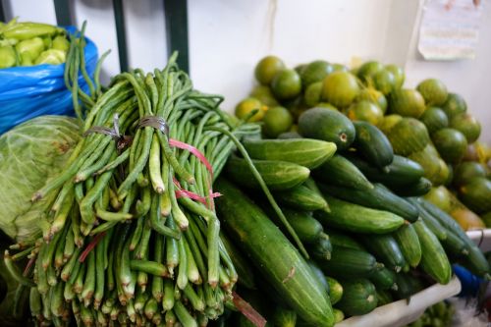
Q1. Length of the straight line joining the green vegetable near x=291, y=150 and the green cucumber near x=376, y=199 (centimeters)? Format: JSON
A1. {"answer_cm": 15.7}

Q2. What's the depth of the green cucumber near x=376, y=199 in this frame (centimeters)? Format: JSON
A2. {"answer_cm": 69.7}

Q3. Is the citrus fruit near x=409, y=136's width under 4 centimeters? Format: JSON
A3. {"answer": false}

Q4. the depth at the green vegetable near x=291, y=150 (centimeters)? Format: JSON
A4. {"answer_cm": 66.2}

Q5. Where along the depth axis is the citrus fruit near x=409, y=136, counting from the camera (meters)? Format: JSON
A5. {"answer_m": 0.964}

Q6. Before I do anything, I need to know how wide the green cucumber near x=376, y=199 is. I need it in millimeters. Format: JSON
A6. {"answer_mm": 38}

